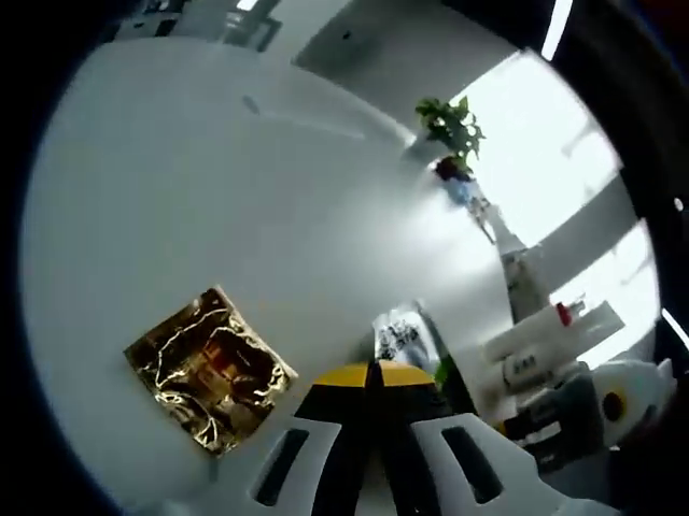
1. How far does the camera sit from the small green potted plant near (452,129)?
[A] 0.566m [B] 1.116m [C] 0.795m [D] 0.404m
C
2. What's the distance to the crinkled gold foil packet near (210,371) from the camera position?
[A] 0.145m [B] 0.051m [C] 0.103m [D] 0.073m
D
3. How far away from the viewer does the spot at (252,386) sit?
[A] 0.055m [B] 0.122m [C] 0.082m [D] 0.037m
C
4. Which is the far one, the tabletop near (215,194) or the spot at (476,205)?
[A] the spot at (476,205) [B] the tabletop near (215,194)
A
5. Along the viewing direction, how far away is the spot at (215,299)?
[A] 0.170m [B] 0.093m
B
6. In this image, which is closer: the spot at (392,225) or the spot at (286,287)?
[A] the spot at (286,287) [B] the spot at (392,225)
A
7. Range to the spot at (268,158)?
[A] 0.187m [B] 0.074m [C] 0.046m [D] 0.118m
A
